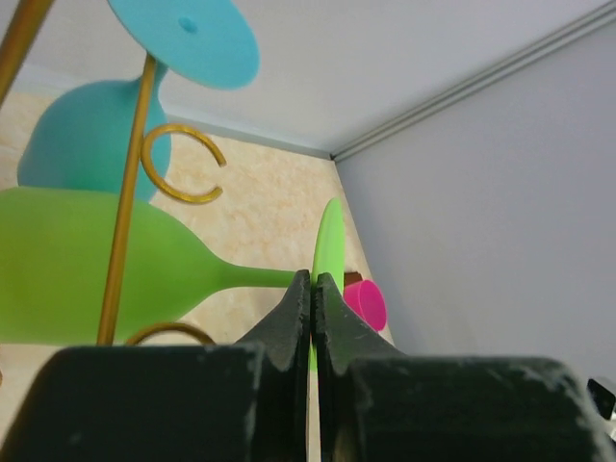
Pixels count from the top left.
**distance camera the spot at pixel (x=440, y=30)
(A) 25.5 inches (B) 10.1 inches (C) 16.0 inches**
(A) 25.5 inches

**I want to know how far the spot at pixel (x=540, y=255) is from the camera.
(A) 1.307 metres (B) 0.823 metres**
(B) 0.823 metres

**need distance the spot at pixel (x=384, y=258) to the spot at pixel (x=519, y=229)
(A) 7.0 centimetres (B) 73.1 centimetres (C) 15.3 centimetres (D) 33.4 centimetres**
(D) 33.4 centimetres

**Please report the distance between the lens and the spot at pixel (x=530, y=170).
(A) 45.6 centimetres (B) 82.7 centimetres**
(B) 82.7 centimetres

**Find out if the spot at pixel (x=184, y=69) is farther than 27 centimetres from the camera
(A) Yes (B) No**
(B) No

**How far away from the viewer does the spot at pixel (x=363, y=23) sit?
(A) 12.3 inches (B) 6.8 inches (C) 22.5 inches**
(C) 22.5 inches

